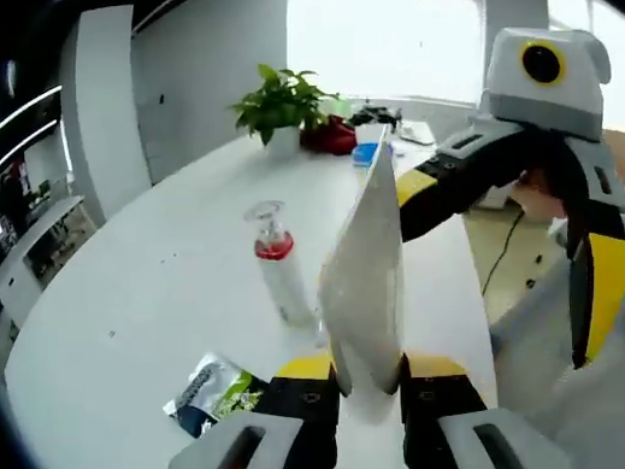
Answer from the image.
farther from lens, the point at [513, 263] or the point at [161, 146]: point at [161, 146]
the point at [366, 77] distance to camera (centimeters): 183
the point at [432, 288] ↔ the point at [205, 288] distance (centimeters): 37
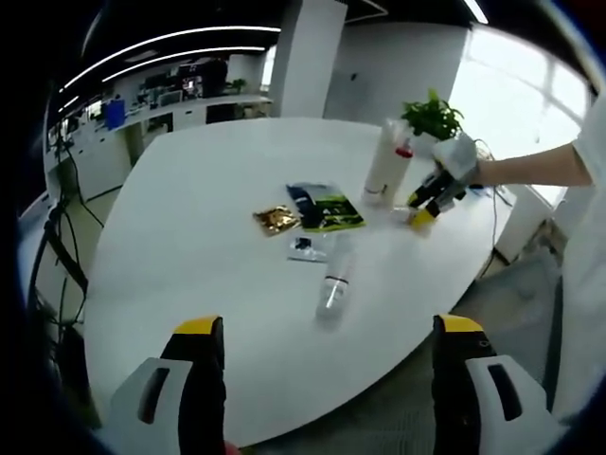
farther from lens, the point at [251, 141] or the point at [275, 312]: point at [251, 141]
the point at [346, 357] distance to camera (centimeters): 18
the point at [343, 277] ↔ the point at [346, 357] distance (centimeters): 9
